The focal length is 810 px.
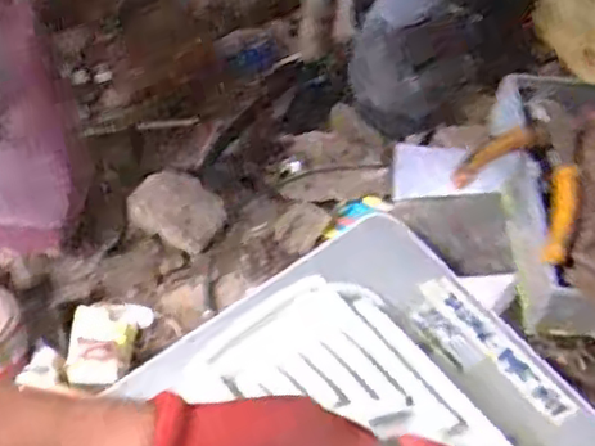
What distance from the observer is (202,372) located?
0.449 meters

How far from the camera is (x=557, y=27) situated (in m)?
1.214

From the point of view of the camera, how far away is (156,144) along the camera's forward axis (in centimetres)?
112.9

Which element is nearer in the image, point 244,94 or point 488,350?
point 488,350

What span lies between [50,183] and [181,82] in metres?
0.326

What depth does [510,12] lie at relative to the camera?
4.252ft

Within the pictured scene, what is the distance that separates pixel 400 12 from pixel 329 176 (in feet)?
0.761

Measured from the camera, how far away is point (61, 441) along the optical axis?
1.066 feet

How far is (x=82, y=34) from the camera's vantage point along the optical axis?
1.230 meters

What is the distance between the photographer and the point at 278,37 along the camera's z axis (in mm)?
1252

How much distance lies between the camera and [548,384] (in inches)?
20.82

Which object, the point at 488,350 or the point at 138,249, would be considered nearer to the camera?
the point at 488,350

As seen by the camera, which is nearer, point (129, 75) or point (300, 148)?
point (300, 148)

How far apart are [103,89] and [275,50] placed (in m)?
0.268

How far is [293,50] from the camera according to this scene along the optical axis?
1.202m

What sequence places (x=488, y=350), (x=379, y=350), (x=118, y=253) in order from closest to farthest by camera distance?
1. (x=379, y=350)
2. (x=488, y=350)
3. (x=118, y=253)

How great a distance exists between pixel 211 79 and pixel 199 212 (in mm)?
261

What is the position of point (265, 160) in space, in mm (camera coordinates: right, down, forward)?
(-44, -86, 1102)

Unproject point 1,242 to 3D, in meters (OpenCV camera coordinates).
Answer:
(-0.339, 0.022, 0.931)

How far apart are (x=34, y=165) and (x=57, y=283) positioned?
14.2cm

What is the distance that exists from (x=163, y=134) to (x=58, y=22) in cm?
24.8

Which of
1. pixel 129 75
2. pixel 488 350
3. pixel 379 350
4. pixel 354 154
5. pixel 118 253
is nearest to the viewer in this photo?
pixel 379 350

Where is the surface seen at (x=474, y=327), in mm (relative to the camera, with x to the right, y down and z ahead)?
(119, 70, 544)
